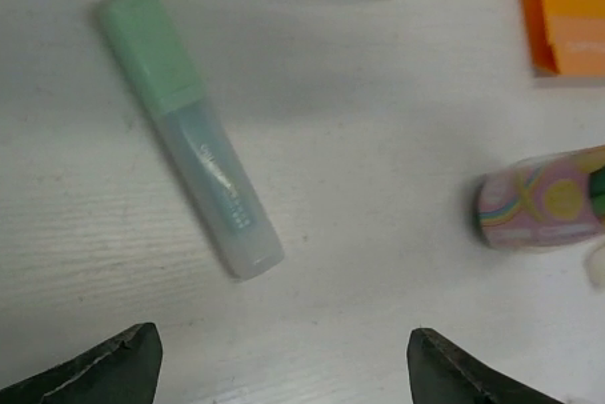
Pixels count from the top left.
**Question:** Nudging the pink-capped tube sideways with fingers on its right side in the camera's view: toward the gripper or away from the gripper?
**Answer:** toward the gripper

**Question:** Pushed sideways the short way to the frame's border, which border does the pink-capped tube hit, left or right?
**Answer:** right

